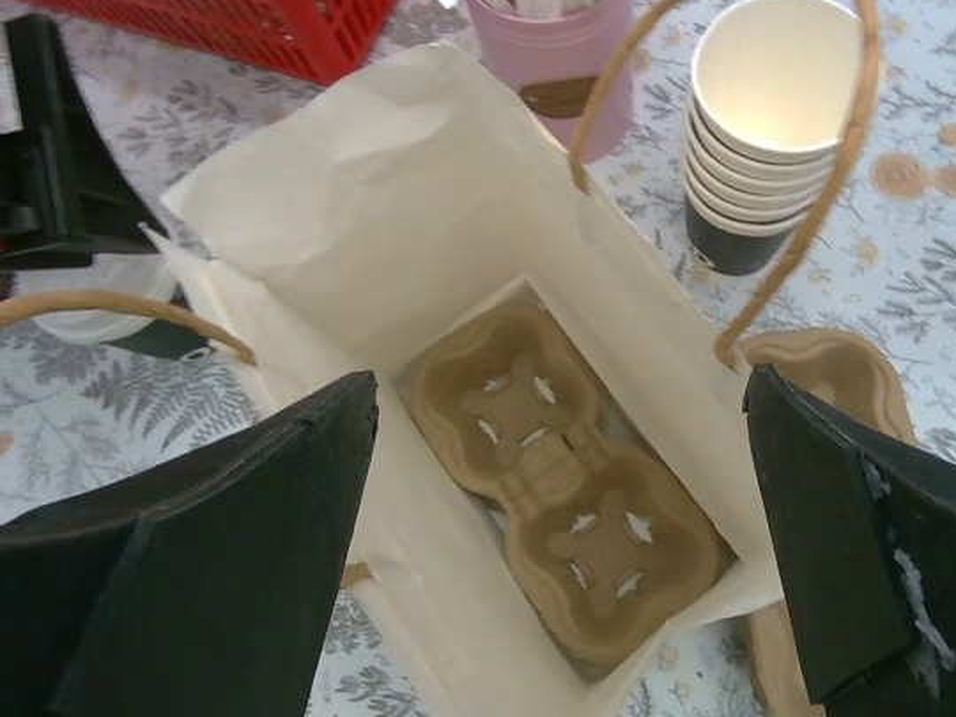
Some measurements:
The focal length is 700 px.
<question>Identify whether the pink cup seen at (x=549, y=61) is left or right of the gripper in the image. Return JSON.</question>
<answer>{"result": "left"}</answer>
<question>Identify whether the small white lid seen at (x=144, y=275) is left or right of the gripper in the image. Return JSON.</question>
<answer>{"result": "left"}</answer>
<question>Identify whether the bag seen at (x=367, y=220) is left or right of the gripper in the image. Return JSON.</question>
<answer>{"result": "left"}</answer>
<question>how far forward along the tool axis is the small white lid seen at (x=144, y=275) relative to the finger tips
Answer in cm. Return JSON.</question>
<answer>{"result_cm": 17.9}</answer>
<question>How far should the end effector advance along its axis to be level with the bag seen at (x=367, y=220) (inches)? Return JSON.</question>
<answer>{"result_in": 5.1}</answer>
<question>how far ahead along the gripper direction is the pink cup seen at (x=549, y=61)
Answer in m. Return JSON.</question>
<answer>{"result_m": 0.295}</answer>
